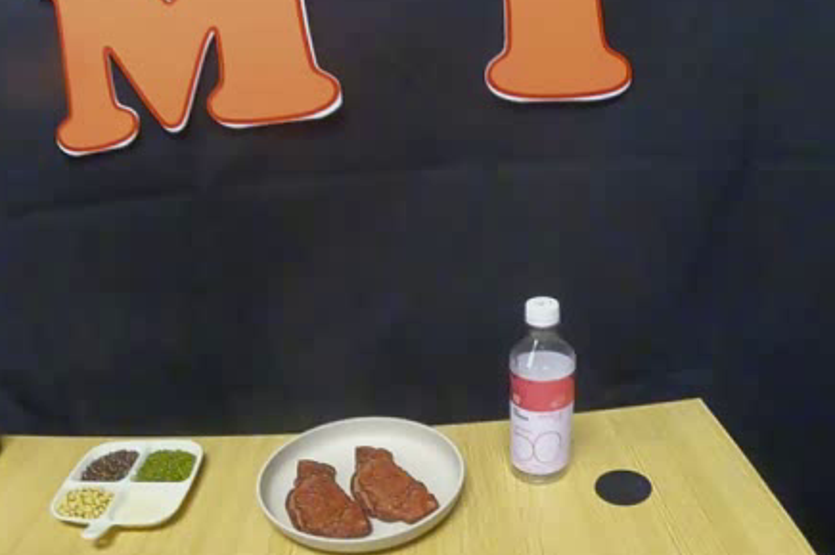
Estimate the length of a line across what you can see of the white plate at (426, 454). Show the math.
True size ≈ 18.6 cm
Edge pixels: (259, 485), (460, 485)
Apparent size = 460 - 259 = 201 px
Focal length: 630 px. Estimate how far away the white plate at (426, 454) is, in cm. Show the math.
Distance from the camera = focal length · true size / apparent size = 630 · 18.6 / 201 = 58.3 cm
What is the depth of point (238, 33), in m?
0.567
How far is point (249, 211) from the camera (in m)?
0.660
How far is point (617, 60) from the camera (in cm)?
52.4
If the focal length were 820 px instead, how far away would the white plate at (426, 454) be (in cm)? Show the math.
Distance from the camera = focal length · true size / apparent size = 820 · 18.6 / 201 = 75.9 cm
